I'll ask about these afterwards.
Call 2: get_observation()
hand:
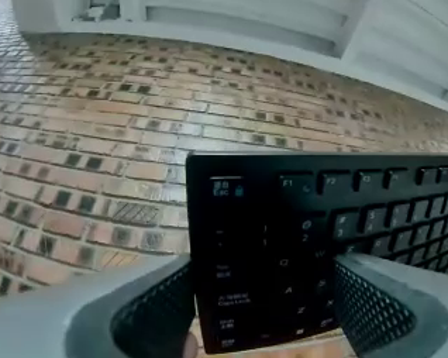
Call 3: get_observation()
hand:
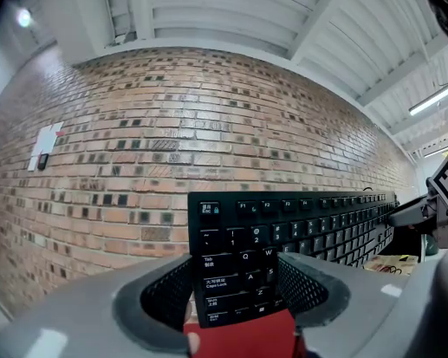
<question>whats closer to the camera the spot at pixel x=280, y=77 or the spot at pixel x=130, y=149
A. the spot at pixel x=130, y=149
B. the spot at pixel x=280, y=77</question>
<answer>A</answer>
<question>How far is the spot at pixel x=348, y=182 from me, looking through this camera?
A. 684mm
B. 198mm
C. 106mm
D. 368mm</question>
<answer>A</answer>
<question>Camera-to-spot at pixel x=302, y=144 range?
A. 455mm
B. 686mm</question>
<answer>B</answer>
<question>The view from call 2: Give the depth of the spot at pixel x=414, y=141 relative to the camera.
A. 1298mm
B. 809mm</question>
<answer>B</answer>
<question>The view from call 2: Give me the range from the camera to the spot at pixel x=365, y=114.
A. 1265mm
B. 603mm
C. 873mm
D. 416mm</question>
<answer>C</answer>
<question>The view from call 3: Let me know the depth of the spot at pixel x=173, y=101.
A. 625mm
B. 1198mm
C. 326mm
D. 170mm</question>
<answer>A</answer>
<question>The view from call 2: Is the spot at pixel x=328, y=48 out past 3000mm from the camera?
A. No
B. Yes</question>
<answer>A</answer>
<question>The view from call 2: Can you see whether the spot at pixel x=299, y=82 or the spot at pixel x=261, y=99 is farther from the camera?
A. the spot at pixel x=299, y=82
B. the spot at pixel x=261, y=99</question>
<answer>A</answer>
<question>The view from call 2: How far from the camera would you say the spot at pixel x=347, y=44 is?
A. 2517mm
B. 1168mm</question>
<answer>B</answer>
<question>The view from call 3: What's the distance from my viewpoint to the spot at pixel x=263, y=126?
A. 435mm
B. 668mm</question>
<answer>B</answer>
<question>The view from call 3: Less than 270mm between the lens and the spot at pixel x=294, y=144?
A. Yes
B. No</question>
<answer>B</answer>
